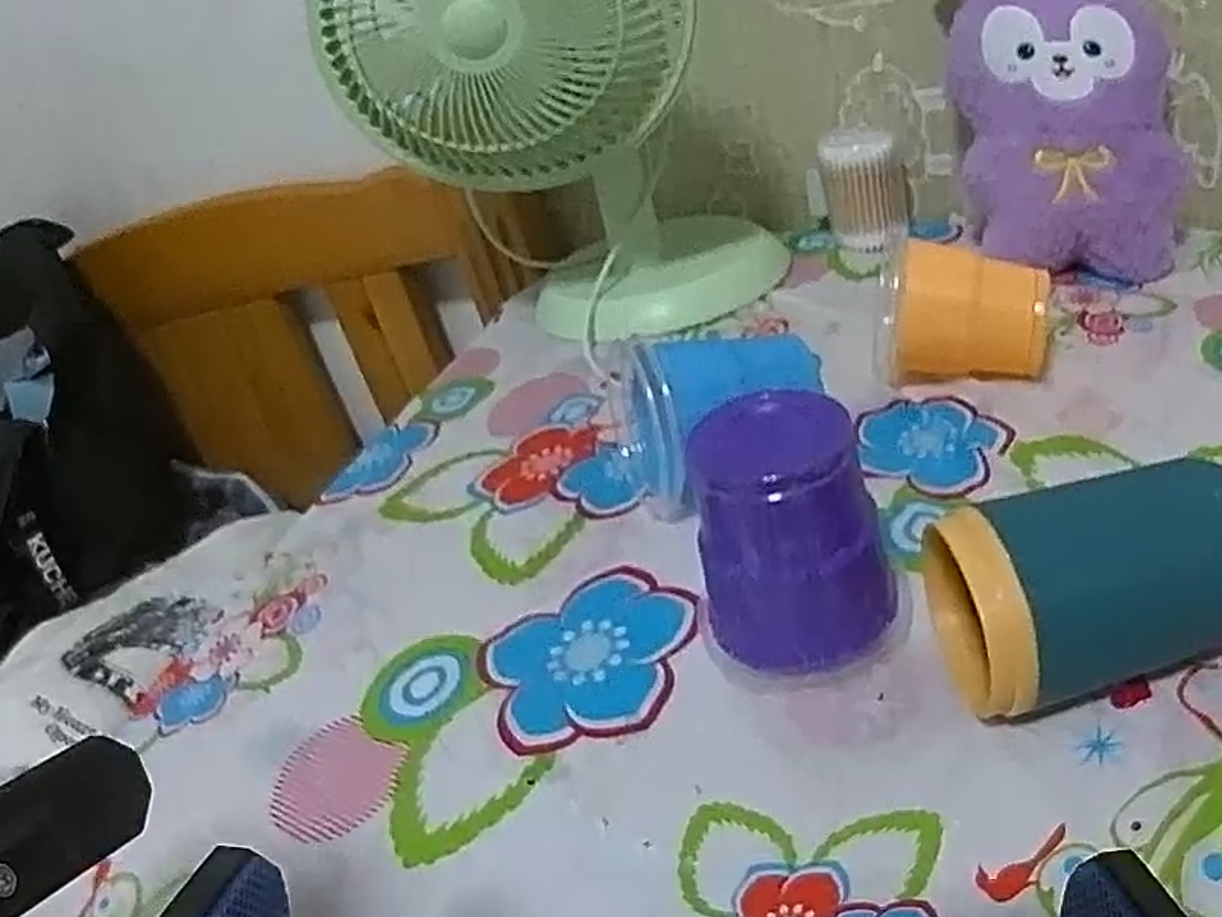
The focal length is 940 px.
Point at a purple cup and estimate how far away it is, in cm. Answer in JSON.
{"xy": [801, 589], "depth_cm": 28.7}
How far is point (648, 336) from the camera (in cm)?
55.7
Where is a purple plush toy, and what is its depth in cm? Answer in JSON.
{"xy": [1072, 171], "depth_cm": 45.5}
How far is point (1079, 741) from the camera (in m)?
0.26
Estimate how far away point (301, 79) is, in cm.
67.9
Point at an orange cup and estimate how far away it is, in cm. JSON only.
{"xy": [962, 307], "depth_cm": 39.8}
